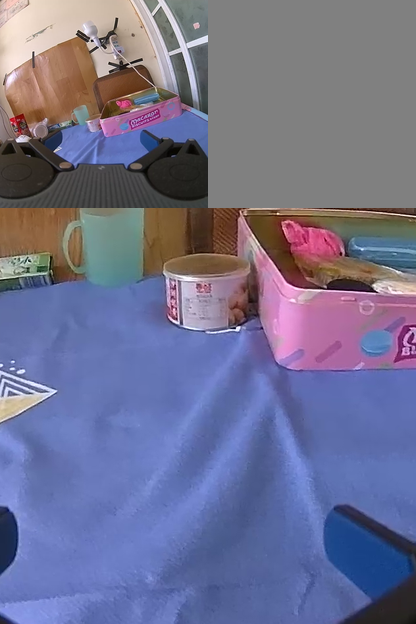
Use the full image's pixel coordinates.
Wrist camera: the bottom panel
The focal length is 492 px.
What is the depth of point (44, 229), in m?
0.629
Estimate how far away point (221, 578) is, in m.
0.227
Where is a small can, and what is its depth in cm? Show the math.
Pixel: (207, 291)
Endpoints: (165, 292), (248, 292)
Span in the image = 248 - 165 = 83 px
Real span: about 7.7 cm
Depth = focal length * real span / span in the image = 492 * 7.7 / 83 = 45.6 cm
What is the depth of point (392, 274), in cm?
48.8
